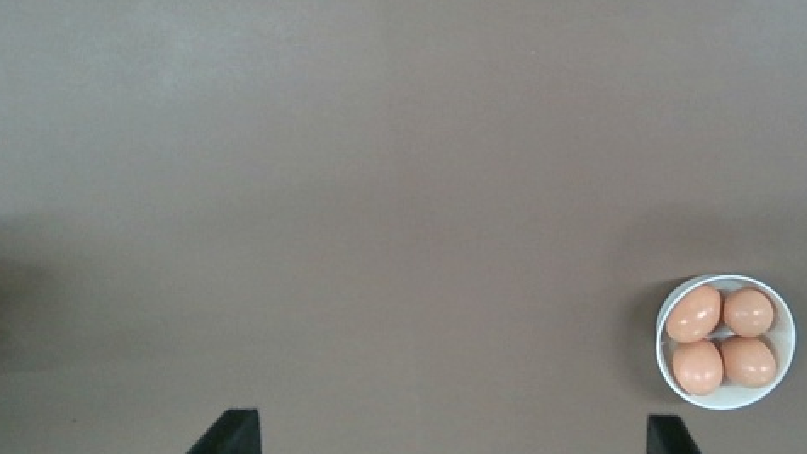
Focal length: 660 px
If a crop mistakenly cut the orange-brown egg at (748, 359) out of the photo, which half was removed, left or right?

Right.

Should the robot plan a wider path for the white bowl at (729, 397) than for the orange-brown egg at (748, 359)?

Yes.

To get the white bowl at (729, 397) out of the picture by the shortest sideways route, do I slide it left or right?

Right.

